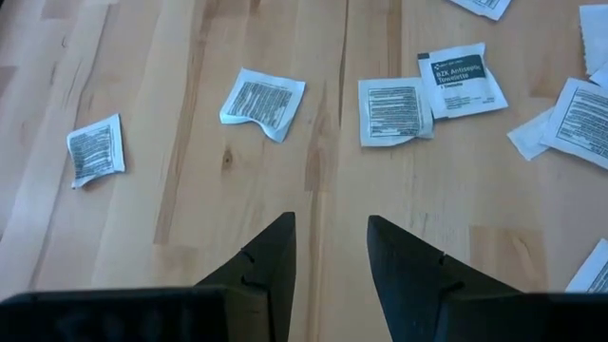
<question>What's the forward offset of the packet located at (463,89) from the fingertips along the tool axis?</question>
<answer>13.1 centimetres</answer>
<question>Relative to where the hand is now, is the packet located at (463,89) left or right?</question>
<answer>Right</answer>
